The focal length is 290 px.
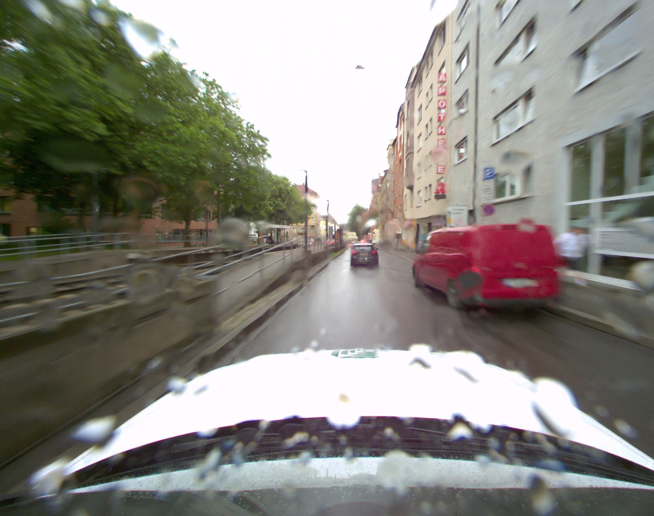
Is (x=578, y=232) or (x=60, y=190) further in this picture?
(x=60, y=190)

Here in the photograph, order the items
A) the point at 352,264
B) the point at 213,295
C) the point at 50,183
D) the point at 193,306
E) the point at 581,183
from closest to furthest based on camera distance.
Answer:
the point at 193,306 → the point at 213,295 → the point at 581,183 → the point at 352,264 → the point at 50,183

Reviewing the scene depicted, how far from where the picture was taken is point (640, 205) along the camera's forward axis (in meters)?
6.54

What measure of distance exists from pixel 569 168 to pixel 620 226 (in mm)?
2639

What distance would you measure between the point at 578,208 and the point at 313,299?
28.9 ft

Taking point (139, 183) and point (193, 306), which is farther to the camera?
point (139, 183)

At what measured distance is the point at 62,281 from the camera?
12.1 meters

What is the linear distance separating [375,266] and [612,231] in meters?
10.9

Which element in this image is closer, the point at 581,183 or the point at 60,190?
the point at 581,183

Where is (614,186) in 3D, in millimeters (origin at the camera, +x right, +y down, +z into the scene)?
(9195, -2233, 8400)

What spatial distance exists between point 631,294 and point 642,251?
1.05 metres

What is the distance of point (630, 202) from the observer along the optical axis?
6.53 m

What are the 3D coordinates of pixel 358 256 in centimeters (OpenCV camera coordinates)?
(186, -10, 1667)

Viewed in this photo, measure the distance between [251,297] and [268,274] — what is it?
2.51 metres

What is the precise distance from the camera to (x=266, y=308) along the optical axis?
598 cm

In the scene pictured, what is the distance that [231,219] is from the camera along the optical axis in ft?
165

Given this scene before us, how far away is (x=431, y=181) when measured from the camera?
75.1 feet

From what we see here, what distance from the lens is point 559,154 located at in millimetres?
8619

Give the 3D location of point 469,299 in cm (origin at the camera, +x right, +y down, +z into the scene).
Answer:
(272, 77, 537)

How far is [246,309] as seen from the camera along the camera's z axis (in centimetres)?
585

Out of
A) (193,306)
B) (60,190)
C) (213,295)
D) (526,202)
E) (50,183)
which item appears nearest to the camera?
(193,306)

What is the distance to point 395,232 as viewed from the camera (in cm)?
4777

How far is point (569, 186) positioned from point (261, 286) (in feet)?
32.2
